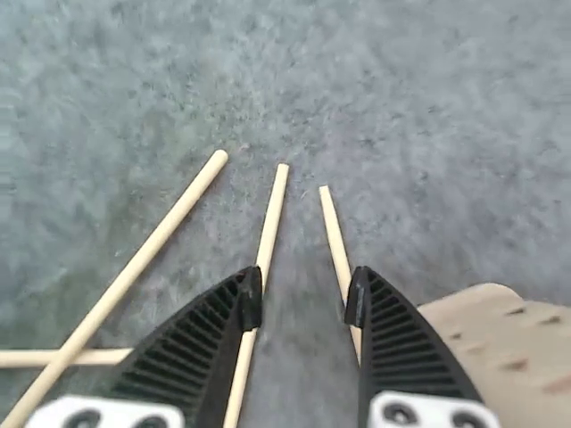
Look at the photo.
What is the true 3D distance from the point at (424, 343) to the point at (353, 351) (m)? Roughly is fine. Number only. 0.08
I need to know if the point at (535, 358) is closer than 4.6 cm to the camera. no
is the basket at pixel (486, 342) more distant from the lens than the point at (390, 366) yes
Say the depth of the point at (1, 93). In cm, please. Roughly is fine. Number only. 15
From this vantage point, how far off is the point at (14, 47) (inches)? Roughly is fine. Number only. 6
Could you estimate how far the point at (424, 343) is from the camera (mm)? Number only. 94
